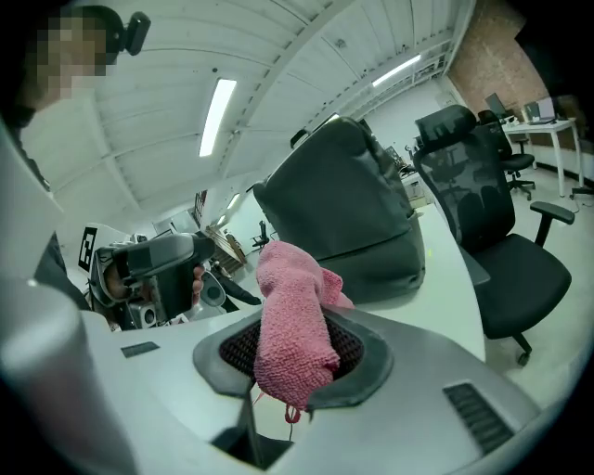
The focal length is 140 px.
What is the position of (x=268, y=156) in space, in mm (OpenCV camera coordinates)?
(-684, -2258, 3660)

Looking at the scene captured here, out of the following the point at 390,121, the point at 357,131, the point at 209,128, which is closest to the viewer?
the point at 357,131

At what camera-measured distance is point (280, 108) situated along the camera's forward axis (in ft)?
7.136

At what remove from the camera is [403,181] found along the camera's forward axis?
1322 millimetres

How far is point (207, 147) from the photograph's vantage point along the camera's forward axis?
1.638 m

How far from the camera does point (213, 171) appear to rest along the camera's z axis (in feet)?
10.005

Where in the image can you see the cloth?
(292, 320)

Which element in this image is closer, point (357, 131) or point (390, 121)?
point (357, 131)

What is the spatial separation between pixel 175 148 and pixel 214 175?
1534 millimetres

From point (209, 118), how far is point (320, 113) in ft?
9.761

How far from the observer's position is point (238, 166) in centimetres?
348.1

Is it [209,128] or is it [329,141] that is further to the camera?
[209,128]

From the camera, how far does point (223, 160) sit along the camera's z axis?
2856 mm

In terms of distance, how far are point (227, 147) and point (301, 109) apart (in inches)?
71.40

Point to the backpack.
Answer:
[343, 218]

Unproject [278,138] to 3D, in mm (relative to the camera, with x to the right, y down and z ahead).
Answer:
(-367, -2581, 3296)

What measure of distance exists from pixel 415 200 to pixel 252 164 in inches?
164.59

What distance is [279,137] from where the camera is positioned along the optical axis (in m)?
3.262

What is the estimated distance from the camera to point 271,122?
2.511 metres
